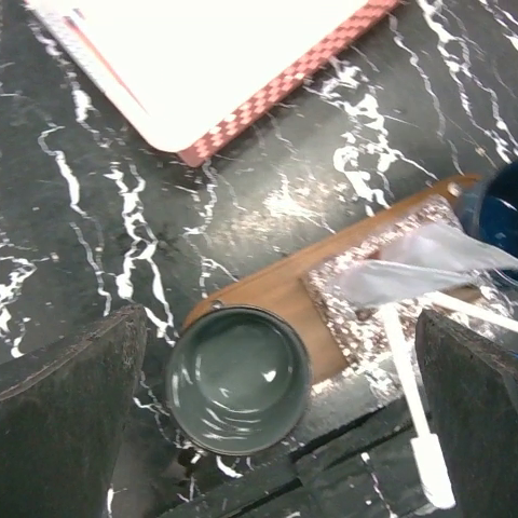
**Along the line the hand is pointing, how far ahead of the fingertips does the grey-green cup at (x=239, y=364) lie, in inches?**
3.5 inches.

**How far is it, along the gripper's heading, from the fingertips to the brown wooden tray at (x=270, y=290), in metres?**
0.139 metres.

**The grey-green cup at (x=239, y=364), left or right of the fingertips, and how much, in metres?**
Left by 0.034 metres.

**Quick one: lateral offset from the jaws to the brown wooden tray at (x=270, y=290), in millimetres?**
Left by 10 millimetres.

